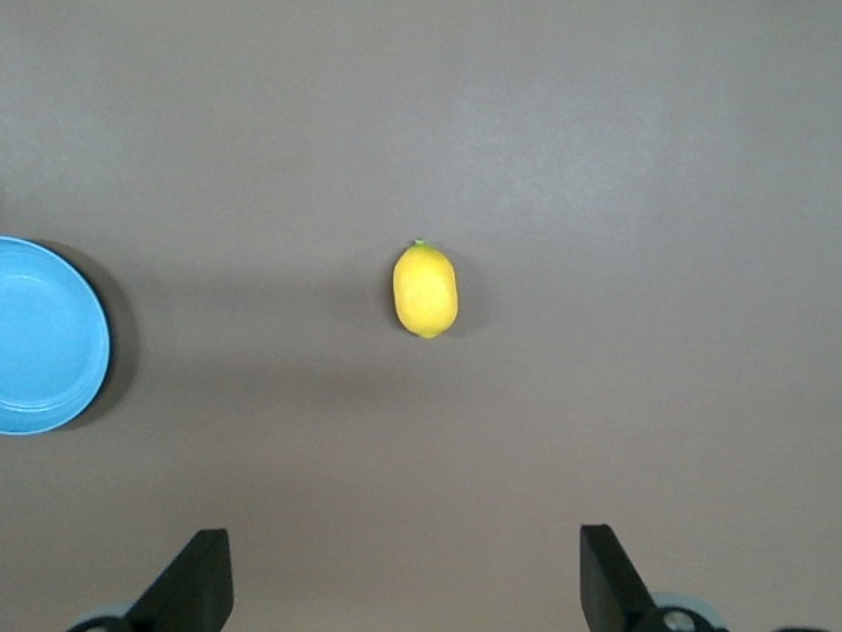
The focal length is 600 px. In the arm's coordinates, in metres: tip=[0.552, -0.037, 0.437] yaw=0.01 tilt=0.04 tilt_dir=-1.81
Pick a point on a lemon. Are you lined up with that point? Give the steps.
Lemon: pixel (426, 289)
Spot straight below the gripper: (434, 316)
Offset right in the picture ≈ -0.008 m
Offset up in the picture ≈ 0.024 m
Picture right, in the arm's axes = (cos(yaw), sin(yaw)) = (cos(0.01), sin(0.01)) = (1.000, 0.010)
Picture up, in the arm's axes = (-sin(yaw), cos(yaw)) = (-0.010, 1.000)
Move = offset right × picture right + offset up × picture up = -0.008 × (1.000, 0.010) + 0.024 × (-0.010, 1.000) = (-0.008, 0.024) m
New position = tip + move = (0.552, -0.037) + (-0.008, 0.024) = (0.544, -0.013) m
Length of the move = √((-0.008)² + 0.024²) = 0.025 m
Lined up (within 0.02 m)? 0.025 ≥ 0.02, so no
